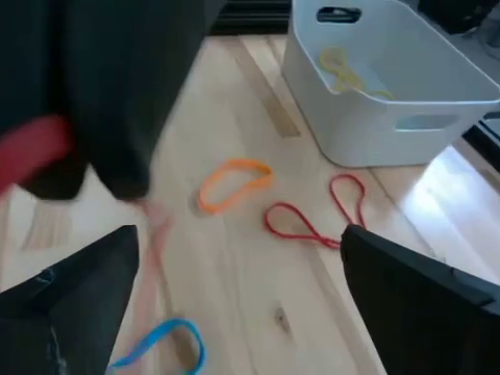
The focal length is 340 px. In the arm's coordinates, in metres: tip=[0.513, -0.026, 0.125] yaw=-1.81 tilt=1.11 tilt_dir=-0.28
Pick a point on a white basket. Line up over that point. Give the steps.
White basket: pixel (374, 130)
Where the gripper would land: (212, 359)
Gap right in the picture ≈ 0.127 m
Gap up in the picture ≈ 0.162 m
Picture right, in the arm's axes = (cos(yaw), sin(yaw)) = (cos(-1.81), sin(-1.81)) = (-0.237, -0.972)
Picture up, in the arm's axes = (-sin(yaw), cos(yaw)) = (0.972, -0.237)
Move = gap right × picture right + gap up × picture up = 0.127 × (-0.237, -0.972) + 0.162 × (0.972, -0.237) = (0.127, -0.162) m
New position = tip + move = (0.513, -0.026) + (0.127, -0.162) = (0.640, -0.188) m
Length of the move = √(0.127² + (-0.162)²) = 0.206 m
Lined up before moving (within 0.02 m)? 0.206 ≥ 0.02, so no
